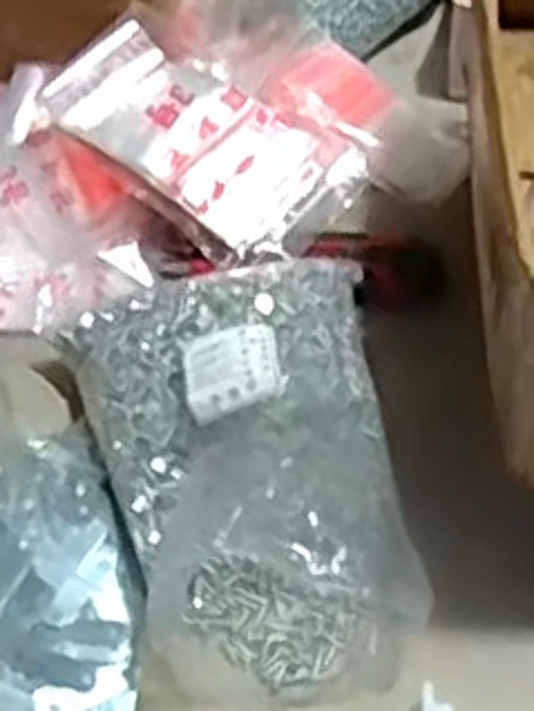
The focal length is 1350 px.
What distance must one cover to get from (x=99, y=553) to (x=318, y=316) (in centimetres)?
15.4

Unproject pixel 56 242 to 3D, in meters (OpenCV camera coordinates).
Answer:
(-0.111, -0.059, 0.745)

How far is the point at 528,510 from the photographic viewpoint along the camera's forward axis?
2.330 feet

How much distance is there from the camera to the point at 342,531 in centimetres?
62.4

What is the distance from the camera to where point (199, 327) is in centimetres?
63.7

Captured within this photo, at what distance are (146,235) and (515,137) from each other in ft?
0.670

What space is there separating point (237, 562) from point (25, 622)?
9.8 cm

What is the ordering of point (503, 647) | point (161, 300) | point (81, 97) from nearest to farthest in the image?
point (503, 647) → point (161, 300) → point (81, 97)

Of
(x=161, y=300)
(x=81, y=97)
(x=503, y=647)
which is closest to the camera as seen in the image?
(x=503, y=647)

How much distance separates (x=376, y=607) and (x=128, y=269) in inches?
9.44

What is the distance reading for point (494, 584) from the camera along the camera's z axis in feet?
2.356

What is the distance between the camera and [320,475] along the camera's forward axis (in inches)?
24.65

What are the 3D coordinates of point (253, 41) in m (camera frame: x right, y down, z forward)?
(-0.007, -0.184, 0.823)

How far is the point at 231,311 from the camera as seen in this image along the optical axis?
0.640 meters

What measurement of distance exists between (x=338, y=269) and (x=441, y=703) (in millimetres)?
250

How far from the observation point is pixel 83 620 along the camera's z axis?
0.591m

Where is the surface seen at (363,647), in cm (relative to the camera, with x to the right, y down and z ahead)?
(4.3, 13.2, 60.1)

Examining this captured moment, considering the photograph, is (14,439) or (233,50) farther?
(233,50)

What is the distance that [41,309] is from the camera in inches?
29.01

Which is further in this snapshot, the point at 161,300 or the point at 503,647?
the point at 161,300

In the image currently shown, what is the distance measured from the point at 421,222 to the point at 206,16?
0.587 feet

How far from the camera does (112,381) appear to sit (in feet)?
2.123
